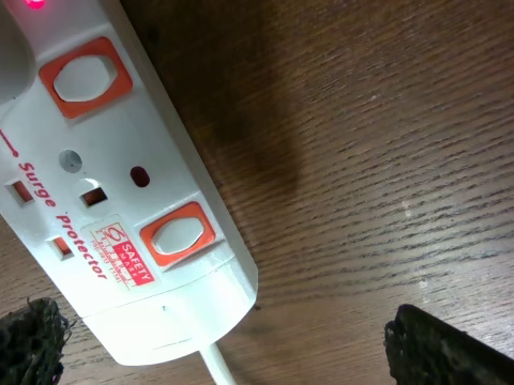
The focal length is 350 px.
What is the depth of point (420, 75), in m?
0.110
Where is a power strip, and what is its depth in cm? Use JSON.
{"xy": [78, 156], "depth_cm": 10.5}
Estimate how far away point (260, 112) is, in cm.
12.0
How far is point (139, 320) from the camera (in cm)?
12.8
